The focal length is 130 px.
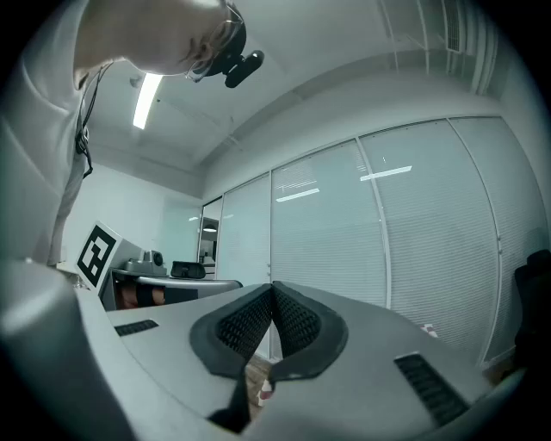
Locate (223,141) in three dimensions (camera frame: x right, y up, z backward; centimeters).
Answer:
(-101.5, 150.2, -228.8)

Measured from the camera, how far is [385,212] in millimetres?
827

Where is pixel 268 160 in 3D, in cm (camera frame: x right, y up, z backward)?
(-8.7, 79.1, -173.8)

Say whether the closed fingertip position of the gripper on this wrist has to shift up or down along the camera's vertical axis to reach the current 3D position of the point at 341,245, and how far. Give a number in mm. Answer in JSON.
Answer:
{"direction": "down", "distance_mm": 186}

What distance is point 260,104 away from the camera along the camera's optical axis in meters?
1.61

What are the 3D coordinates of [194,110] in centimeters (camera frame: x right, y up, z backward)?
(-132.9, 176.3, -158.7)

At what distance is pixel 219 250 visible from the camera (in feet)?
6.46

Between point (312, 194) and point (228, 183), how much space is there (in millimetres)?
1594

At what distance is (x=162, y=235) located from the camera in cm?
200.2

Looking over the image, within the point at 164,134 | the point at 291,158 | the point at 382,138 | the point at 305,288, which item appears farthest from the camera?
the point at 164,134

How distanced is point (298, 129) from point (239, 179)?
3.815ft

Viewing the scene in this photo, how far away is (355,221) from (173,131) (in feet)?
10.77

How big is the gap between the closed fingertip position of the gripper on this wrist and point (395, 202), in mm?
1175

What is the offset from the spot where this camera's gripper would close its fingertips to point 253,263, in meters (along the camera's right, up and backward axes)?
(-0.241, -0.509, -1.383)

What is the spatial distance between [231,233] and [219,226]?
1.289ft

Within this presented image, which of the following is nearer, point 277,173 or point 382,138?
point 382,138

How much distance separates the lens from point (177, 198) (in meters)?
2.37

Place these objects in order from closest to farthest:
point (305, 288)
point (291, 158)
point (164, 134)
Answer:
point (305, 288) → point (291, 158) → point (164, 134)

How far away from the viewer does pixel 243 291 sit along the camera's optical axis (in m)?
0.09

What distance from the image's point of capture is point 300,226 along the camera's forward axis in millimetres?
1255

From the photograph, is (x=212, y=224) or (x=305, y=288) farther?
(x=212, y=224)

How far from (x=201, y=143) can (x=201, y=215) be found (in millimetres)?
1604

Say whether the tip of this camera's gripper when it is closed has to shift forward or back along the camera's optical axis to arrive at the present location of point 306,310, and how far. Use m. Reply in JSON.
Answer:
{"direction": "back", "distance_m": 0.038}

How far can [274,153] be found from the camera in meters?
1.70

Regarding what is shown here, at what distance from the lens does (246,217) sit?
1.75 m

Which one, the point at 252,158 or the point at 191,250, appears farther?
the point at 191,250

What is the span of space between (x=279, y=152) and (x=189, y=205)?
2.22 m
